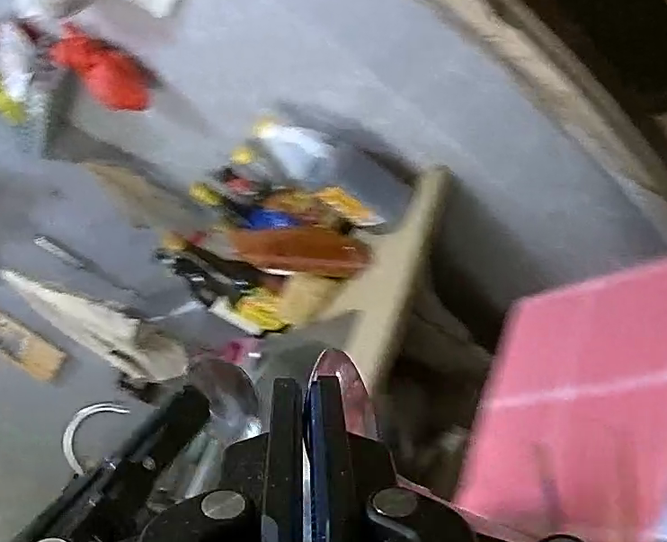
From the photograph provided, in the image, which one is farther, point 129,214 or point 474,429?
point 129,214

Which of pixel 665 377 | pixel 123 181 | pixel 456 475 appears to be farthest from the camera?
pixel 123 181

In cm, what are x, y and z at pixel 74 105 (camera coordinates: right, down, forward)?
(-53.5, -34.3, 102.1)

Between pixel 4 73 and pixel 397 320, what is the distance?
2.723ft

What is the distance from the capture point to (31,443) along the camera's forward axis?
0.877 m

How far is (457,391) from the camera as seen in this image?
1063mm

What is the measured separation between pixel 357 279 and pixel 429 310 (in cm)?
16.1

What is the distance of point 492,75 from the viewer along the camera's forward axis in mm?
657

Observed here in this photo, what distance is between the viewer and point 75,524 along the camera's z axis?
0.144m

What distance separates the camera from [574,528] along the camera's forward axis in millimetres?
314

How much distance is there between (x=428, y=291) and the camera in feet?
3.022

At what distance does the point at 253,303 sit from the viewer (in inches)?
36.96

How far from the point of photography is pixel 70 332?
37.55 inches

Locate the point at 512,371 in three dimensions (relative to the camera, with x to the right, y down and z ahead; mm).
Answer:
(156, 87, 456)

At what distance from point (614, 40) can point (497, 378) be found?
123.8 cm

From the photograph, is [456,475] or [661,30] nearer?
[456,475]

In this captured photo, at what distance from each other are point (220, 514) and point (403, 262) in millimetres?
693

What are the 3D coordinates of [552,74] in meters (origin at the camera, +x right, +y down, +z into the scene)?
(0.279, -0.243, 0.625)

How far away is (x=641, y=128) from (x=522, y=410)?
1.738 feet

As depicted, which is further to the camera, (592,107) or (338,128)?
(338,128)

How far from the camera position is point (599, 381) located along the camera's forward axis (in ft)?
1.181

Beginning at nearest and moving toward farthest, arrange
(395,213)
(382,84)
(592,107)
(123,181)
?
(592,107)
(382,84)
(395,213)
(123,181)

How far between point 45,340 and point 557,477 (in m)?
0.916
